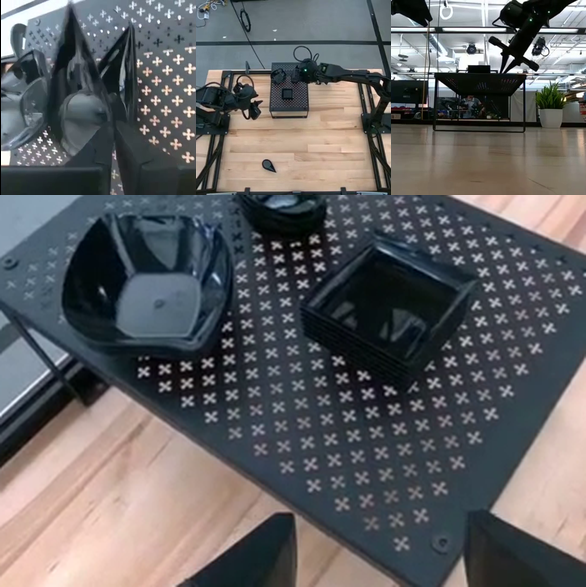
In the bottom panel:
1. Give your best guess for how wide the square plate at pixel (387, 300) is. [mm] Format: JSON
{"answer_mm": 64}
